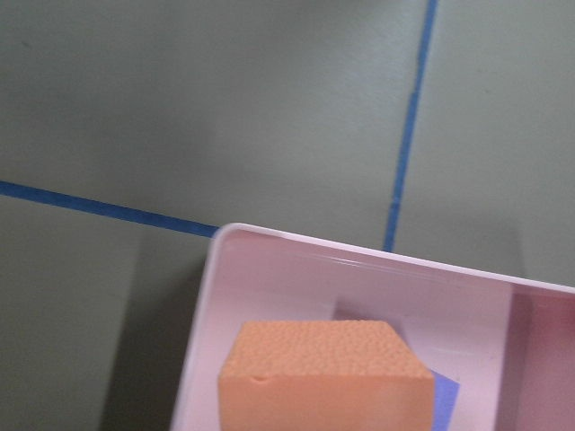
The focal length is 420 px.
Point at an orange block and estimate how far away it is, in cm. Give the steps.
Location: (323, 377)
Endpoints: (219, 375), (433, 375)
Size in the image = 433 − 219 = 214 px
Physical size ≈ 5.1 cm
Depth = focal length × physical size ÷ size in the image = 420 × 5.1 ÷ 214 = 10.0 cm
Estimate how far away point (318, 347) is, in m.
0.11
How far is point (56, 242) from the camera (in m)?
0.32
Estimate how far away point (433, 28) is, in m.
0.40
